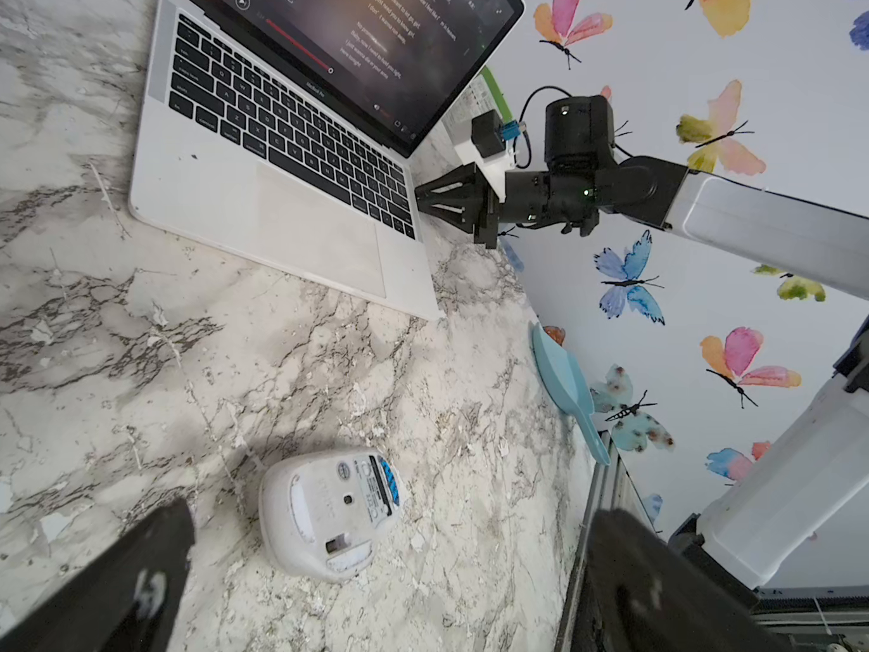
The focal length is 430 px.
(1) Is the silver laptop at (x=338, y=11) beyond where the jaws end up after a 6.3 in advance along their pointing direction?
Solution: Yep
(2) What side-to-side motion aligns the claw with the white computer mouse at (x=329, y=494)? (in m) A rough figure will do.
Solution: Probably 0.03 m left.
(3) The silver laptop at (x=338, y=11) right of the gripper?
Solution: Nope
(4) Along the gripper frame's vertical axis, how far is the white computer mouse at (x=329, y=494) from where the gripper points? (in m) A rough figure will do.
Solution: It's 0.12 m down in the gripper's frame.
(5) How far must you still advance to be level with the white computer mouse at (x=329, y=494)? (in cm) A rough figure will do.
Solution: It's 11 cm.
